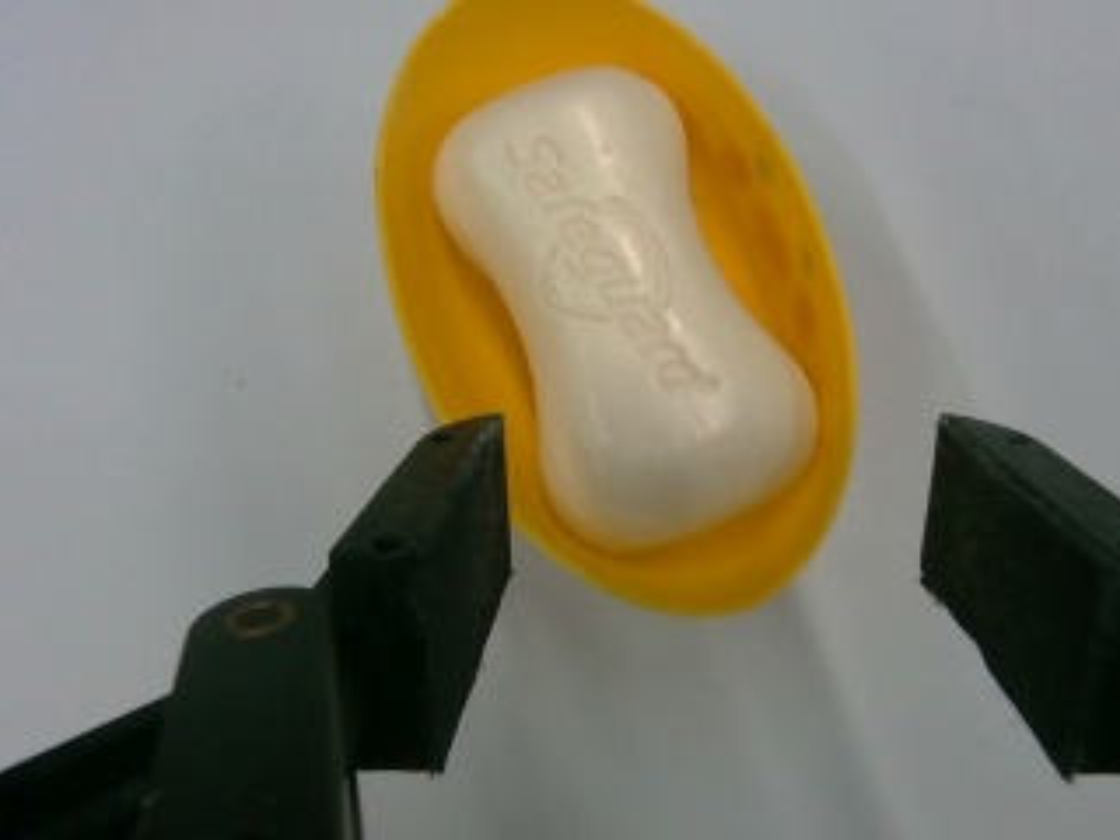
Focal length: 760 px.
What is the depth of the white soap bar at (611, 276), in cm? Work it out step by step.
True size ≈ 9.8 cm
Edge pixels: (532, 86), (715, 525)
Size in the image = sqrt((715 - 532)^2 + (525 - 86)^2) = 476 px
Depth = focal length * true size / size in the image = 760 * 9.8 / 476 = 15.6 cm
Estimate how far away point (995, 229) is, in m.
0.197
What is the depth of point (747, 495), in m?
0.142
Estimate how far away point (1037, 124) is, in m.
0.205
